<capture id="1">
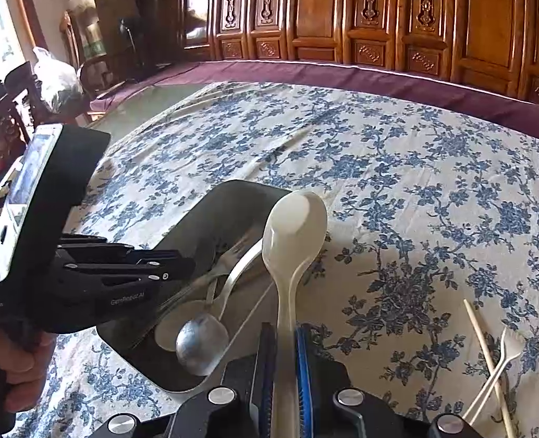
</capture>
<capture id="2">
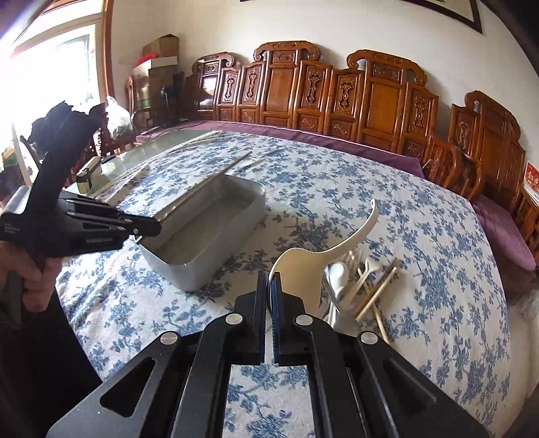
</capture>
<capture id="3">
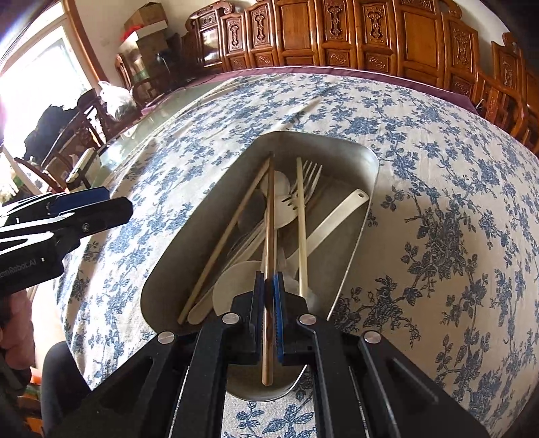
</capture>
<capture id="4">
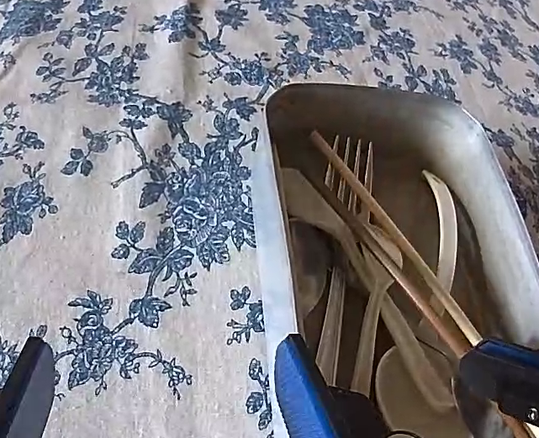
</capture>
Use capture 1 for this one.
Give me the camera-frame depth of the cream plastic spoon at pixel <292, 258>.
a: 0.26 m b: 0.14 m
b
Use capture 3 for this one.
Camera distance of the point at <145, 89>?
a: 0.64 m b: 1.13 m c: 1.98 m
b
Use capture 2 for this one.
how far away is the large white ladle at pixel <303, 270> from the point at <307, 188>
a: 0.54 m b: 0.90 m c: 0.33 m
c
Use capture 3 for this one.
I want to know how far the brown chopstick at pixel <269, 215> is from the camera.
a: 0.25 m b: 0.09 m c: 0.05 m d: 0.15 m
d
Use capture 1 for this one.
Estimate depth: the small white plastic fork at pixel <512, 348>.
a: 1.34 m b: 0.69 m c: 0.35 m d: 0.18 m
d
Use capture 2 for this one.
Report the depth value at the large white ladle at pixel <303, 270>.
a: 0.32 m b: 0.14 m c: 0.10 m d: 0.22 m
b
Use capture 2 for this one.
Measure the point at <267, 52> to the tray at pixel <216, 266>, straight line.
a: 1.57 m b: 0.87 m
a
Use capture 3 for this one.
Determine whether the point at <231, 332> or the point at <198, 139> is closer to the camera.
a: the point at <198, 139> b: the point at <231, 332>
b
